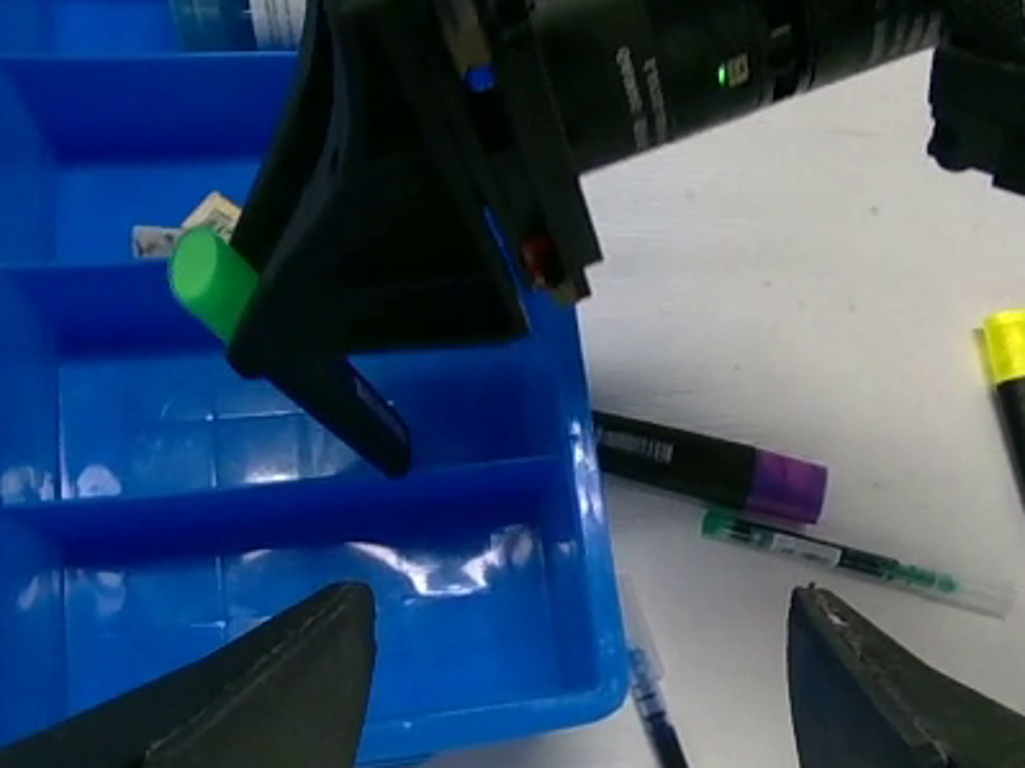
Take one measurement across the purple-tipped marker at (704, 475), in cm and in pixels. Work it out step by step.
Real size: about 2.7 cm
Edge pixels: (698, 499), (714, 437)
Size in pixels = sqrt((714 - 698)^2 + (499 - 437)^2) = 64 px
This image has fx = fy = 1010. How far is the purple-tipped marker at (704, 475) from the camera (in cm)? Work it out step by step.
Depth = focal length * real size / size in pixels = 1010 * 2.7 / 64 = 42.6 cm
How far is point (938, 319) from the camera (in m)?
0.469
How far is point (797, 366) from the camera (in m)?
0.449
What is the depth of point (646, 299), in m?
0.444
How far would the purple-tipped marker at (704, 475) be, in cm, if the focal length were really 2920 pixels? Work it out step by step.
Depth = focal length * real size / size in pixels = 2920 * 2.7 / 64 = 123.2 cm
